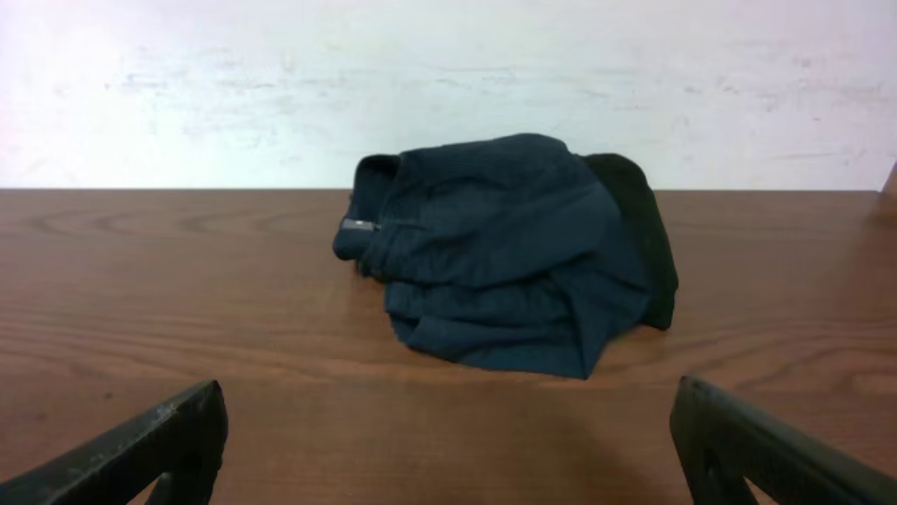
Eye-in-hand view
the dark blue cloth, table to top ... 9 centimeters
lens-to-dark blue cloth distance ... 37 centimeters
